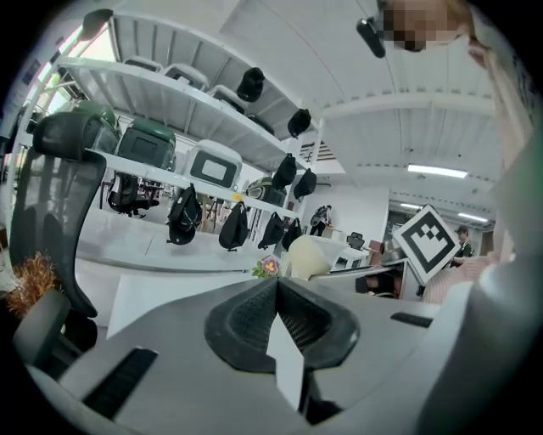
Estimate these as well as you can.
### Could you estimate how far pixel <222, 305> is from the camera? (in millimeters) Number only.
61

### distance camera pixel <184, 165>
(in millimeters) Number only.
561

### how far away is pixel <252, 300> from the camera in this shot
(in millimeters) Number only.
73

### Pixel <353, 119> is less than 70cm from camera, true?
No

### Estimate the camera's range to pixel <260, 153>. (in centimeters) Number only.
101.6

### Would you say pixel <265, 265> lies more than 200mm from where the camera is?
Yes

